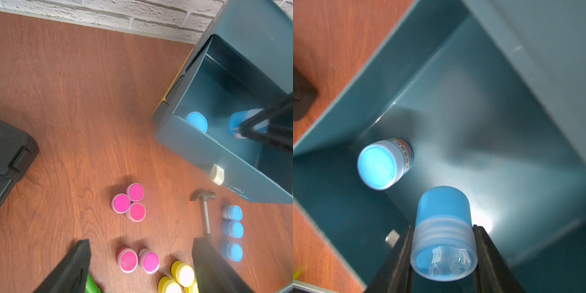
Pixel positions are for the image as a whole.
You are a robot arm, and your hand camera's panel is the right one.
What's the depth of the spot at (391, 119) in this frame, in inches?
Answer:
6.7
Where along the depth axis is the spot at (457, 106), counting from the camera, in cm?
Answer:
15.7
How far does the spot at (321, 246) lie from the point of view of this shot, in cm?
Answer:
36.0
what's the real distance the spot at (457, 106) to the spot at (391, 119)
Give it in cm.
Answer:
6.9
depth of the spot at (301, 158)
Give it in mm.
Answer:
135
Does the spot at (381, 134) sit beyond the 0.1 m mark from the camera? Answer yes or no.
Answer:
yes
